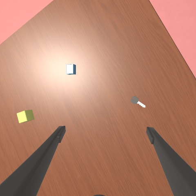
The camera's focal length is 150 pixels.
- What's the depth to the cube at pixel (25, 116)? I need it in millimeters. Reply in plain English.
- Relative to the camera, the cube at pixel (25, 116) sits at a depth of 466 millimeters.
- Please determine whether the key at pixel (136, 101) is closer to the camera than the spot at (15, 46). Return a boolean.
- true
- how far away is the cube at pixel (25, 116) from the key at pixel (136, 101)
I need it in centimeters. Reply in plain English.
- The distance from the key at pixel (136, 101) to the cube at pixel (25, 116) is 32.8 centimeters.
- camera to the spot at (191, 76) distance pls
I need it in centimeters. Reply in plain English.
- The spot at (191, 76) has a depth from the camera of 35.0 centimeters.
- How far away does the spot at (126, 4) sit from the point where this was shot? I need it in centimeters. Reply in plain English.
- Relative to the camera, the spot at (126, 4) sits at a depth of 39.4 centimeters.
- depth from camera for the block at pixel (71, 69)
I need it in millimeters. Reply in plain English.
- The z-distance from the camera to the block at pixel (71, 69) is 431 millimeters.
